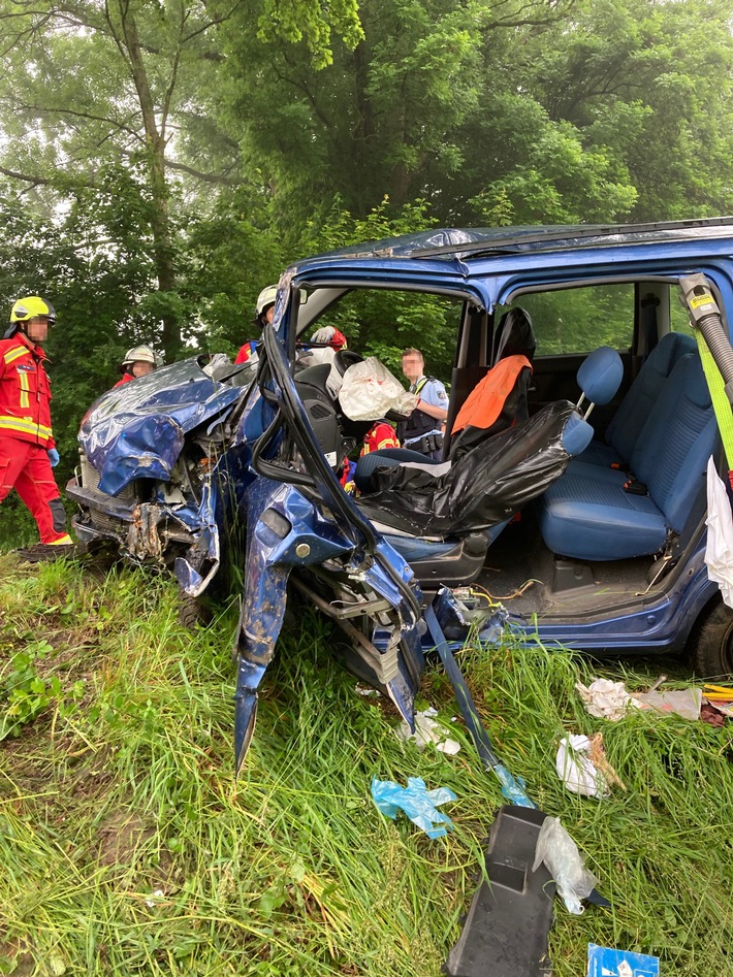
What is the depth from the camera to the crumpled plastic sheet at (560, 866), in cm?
206.4
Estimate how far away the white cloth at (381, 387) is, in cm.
278.5
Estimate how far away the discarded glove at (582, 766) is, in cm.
239.3
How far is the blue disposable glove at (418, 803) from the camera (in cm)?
220.7
